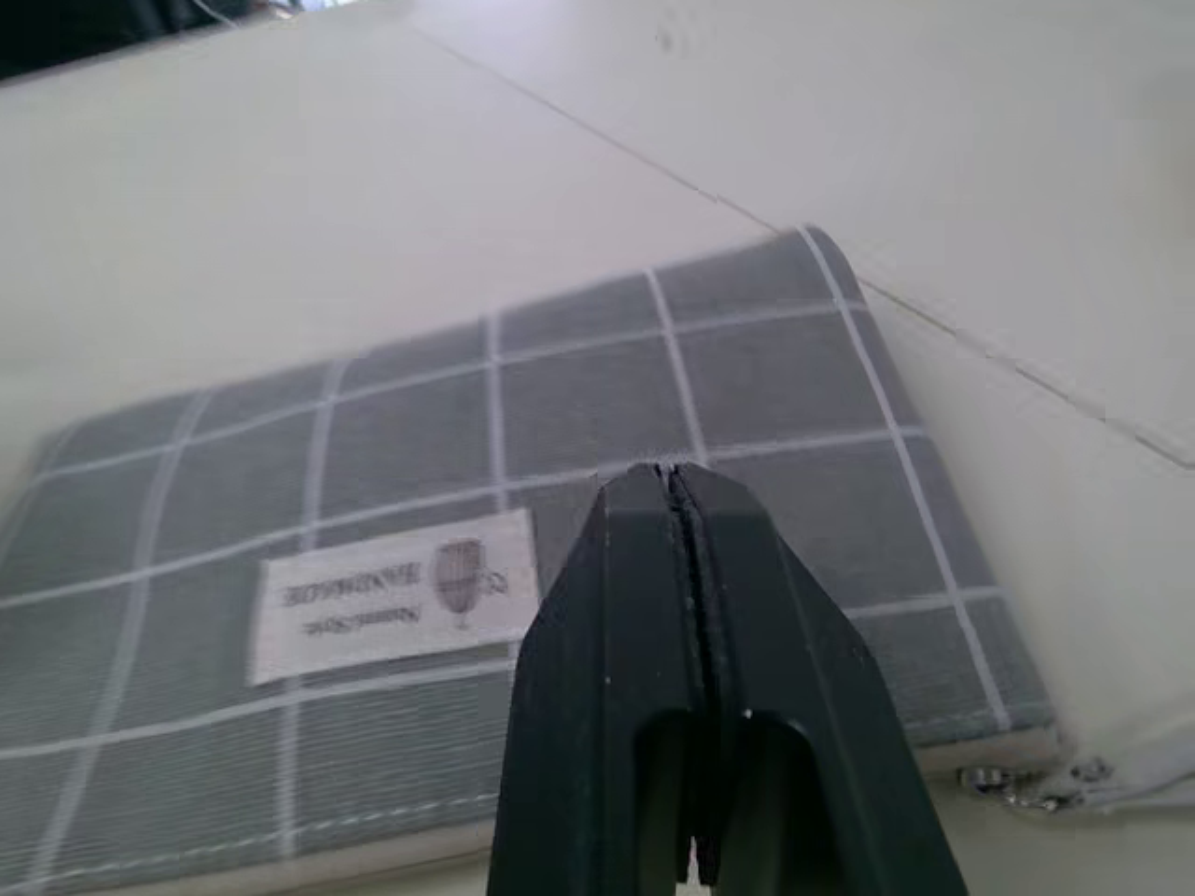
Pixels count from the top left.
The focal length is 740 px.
<question>For a 5.4 centimetres opening, is the small white label narrow enough? Write 1 for yes and 0 for no.</question>
<answer>1</answer>
<question>What's the end-to-end length of the small white label? Round it. Say it as you would aloud.</question>
<answer>Five centimetres</answer>
